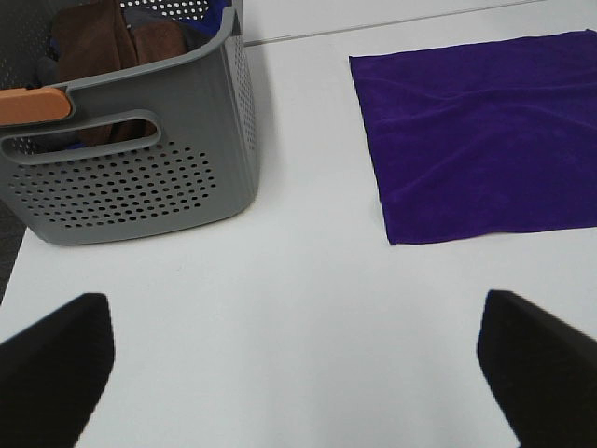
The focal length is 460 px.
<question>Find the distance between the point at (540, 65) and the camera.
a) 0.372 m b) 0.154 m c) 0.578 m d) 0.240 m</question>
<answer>c)</answer>
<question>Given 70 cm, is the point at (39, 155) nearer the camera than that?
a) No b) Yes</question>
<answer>b)</answer>
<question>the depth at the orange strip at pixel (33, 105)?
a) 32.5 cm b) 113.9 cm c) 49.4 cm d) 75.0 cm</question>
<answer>a)</answer>
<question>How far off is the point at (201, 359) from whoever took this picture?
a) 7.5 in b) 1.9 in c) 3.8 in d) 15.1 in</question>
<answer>d)</answer>
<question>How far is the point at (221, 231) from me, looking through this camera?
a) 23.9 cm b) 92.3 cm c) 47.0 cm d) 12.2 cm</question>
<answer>c)</answer>
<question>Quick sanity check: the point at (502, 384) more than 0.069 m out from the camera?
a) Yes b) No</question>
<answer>a)</answer>
